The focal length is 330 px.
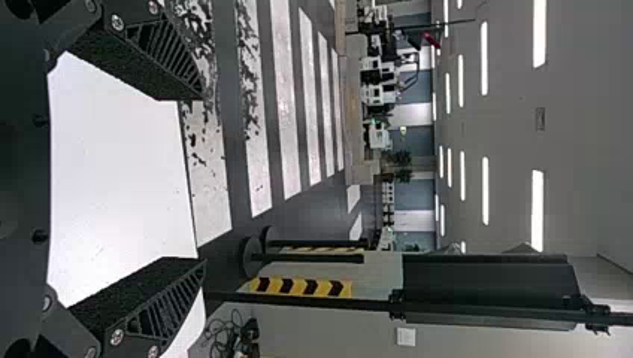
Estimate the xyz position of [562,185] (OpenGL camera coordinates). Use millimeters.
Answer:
(2327, -79, -3111)

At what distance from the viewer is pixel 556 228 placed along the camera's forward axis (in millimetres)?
3239

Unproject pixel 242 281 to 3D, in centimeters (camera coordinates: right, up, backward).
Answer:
(-58.7, -77.2, -240.5)

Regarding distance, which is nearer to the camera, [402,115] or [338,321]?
[338,321]

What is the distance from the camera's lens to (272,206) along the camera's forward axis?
298.7 cm

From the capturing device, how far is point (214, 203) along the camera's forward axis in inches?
81.80

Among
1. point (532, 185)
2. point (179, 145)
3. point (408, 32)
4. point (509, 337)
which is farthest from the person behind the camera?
point (408, 32)

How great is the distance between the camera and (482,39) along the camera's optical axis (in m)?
5.72

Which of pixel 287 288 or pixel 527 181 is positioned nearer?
pixel 287 288

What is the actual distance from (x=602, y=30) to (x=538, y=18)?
4.081 ft

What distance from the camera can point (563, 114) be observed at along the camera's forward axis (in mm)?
3065

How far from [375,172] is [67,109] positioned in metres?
7.97

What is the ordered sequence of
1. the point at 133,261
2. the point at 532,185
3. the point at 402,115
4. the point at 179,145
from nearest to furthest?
1. the point at 133,261
2. the point at 179,145
3. the point at 532,185
4. the point at 402,115

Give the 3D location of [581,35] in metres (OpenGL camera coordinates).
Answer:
(2.209, 1.215, -2.734)

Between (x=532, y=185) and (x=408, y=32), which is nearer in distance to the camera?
(x=532, y=185)

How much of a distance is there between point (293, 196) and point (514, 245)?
126.03 inches

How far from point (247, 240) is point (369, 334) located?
1.12 meters

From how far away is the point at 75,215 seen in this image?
44.2 centimetres

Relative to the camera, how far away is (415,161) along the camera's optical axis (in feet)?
44.74

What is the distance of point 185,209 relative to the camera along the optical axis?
666mm

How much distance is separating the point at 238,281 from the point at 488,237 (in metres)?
5.04

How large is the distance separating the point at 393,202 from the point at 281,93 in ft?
37.42

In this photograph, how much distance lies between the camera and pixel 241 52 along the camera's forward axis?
2.48 metres
